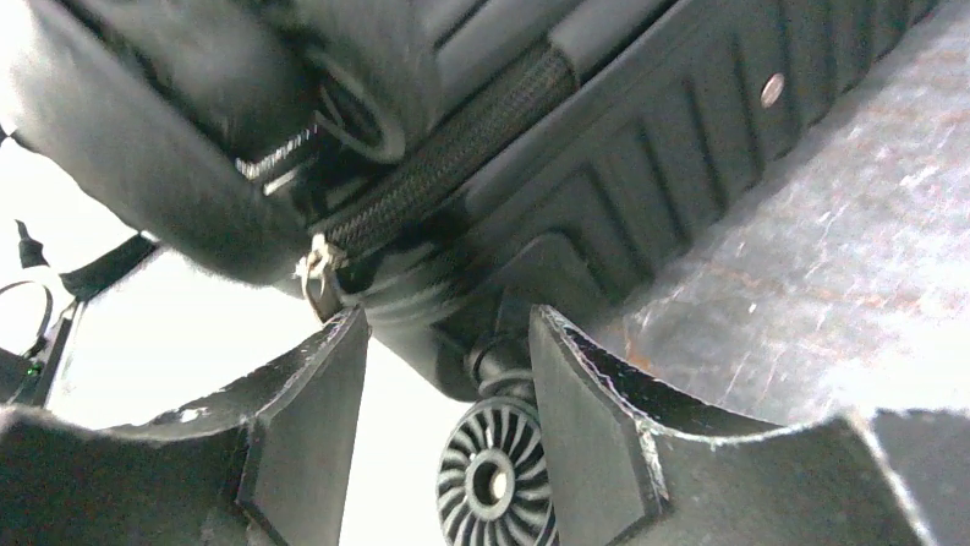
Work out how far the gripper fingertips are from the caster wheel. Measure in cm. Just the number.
5.1
